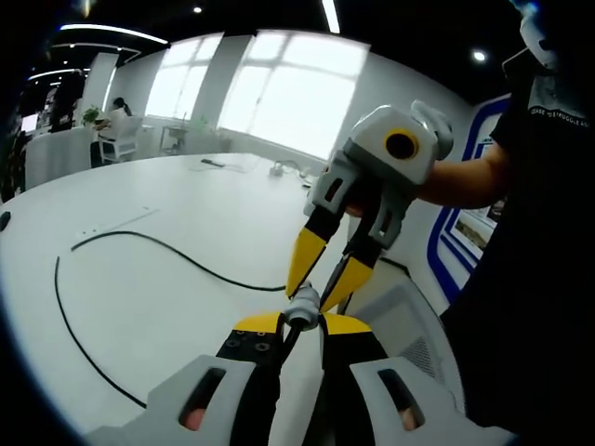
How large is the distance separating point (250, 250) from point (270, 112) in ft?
8.039

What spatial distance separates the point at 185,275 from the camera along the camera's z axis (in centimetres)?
33.9

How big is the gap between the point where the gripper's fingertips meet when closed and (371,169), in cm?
13.3

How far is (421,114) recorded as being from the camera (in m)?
0.131

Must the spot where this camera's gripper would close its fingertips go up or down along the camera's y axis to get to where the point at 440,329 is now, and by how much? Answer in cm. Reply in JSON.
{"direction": "down", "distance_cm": 9.0}

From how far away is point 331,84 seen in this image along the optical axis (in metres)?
2.009

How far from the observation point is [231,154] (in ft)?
5.554

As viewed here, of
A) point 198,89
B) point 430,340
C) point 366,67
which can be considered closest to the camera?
point 430,340

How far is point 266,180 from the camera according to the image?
3.961 ft

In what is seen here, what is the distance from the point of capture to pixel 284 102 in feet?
7.370

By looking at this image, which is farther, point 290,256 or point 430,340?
point 290,256

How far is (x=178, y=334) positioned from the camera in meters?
0.224

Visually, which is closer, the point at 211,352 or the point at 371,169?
the point at 371,169

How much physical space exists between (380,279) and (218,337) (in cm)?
218.4

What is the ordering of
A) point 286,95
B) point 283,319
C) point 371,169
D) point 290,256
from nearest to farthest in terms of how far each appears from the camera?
point 283,319 < point 371,169 < point 290,256 < point 286,95

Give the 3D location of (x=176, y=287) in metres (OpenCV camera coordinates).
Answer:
(-0.234, 0.118, 0.302)

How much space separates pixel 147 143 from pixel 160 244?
349.6 cm

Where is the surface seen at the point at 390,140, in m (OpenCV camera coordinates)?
(0.068, -0.064, 0.129)

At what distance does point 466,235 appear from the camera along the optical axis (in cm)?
136.3

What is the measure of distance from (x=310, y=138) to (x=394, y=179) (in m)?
2.400

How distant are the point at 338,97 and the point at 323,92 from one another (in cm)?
21.3

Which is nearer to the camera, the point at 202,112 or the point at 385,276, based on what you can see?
the point at 385,276

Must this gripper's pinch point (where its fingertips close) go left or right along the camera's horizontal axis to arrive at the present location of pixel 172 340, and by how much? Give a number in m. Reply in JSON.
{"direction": "left", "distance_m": 0.197}

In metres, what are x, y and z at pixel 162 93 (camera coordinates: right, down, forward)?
(-2.917, -2.766, 2.645)

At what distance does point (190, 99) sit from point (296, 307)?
3.882 m

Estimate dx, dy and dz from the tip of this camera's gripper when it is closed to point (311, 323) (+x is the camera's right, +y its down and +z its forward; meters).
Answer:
(0.003, 0.002, -0.007)

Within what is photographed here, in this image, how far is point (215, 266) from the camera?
15.75 inches
